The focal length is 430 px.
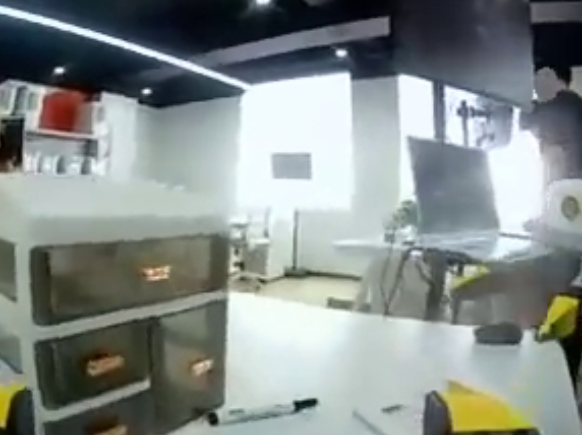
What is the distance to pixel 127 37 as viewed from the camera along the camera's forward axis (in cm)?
427.3

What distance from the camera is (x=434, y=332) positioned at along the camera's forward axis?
75.2cm

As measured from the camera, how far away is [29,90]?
14.477ft

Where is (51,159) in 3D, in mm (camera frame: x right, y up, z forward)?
(-2971, 706, 4752)

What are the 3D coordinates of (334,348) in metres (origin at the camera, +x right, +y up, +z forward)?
(0.074, -0.210, 0.670)

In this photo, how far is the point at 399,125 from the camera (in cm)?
481.9

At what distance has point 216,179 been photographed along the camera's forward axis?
560.3 cm

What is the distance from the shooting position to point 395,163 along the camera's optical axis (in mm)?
4833

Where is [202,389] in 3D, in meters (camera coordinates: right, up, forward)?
(-0.086, -0.177, 0.410)

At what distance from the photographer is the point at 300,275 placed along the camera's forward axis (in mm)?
5184

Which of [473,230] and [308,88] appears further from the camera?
[308,88]

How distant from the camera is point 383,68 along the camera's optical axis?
4.847m

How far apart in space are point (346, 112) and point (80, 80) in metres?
3.583

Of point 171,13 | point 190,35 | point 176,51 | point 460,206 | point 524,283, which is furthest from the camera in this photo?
point 176,51

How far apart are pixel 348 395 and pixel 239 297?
0.545 meters

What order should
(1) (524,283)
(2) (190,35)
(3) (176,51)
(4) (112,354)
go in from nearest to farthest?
1. (4) (112,354)
2. (1) (524,283)
3. (2) (190,35)
4. (3) (176,51)

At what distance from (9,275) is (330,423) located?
1.129 ft

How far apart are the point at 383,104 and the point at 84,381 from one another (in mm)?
5000

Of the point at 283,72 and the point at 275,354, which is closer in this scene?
the point at 275,354

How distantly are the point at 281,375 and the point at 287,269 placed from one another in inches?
182.41

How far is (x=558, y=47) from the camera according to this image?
12.016ft

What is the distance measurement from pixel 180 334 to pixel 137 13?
422.6 centimetres

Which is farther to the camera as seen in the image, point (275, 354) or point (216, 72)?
point (216, 72)
